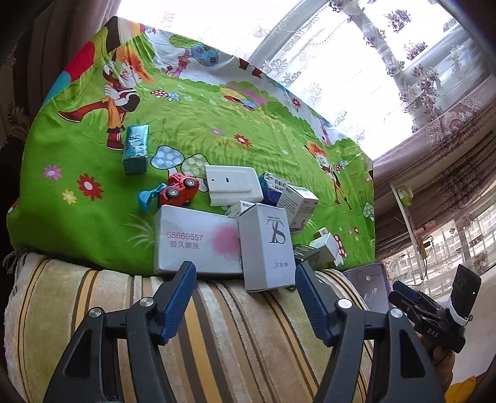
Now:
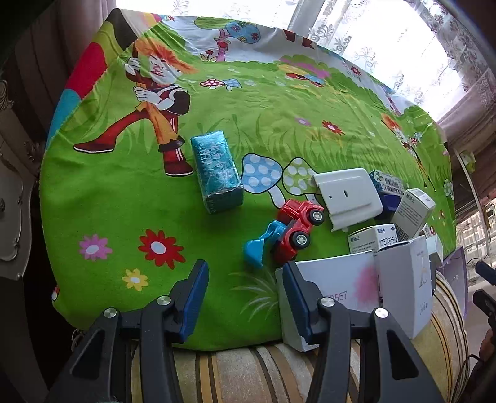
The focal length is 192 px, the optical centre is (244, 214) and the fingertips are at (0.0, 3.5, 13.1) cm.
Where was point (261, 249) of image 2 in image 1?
[147, 197]
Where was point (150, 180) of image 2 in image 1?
[96, 147]
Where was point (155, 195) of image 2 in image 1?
[96, 157]
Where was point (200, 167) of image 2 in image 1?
[126, 143]
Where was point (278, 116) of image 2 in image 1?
[198, 125]
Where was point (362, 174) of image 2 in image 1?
[249, 170]
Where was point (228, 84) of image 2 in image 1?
[171, 96]
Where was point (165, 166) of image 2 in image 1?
[107, 142]
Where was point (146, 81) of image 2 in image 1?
[114, 81]
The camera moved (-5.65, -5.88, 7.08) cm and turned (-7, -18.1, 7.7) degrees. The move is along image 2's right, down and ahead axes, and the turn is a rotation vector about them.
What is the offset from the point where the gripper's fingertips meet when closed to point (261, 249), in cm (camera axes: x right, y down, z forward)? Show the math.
Match in image 1: (147, 197)
Lens distortion: small
With the camera's turn undone = (147, 197) rotated by (7, 18.1, -7.7) degrees = (211, 184)
Shift in y = 184 - 249 = -65 px
Pixels from centre = 184 - 214 = -30 px
Depth = (focal length * move down - pixels from centre * move ahead) / shift = (192 * (-5.88) - (-30) * 7.08) / (-65) = (-1128.96 - (-212.4)) / (-65) = -916.56 / (-65) = 14.1 cm
Right of the camera = (x - centre x) * depth / focal length = (261 - 244) * 14.1 / 192 = 1.2 cm
Down from the camera = (y - centre y) * depth / focal length = (249 - 214) * 14.1 / 192 = 2.6 cm
Offset = (right, down, depth) - fingertips = (1.2, 2.6, 14.1) - (0.0, 3.5, 13.1) = (1.2, -0.9, 1.0) cm
Is that point where the fingertips would close? maybe
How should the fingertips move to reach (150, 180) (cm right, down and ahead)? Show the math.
Match in image 1: (96, 147)
Lens distortion: too large to triangulate
Estimated depth ≈ 15.0 cm
Right of the camera ≈ -8.2 cm
Down from the camera ≈ -2.9 cm
Offset = (right, down, depth) - fingertips = (-8.2, -2.9, 15.0) - (0.0, 3.5, 13.1) = (-8.2, -6.4, 1.9) cm
Is that point where the fingertips would close? no
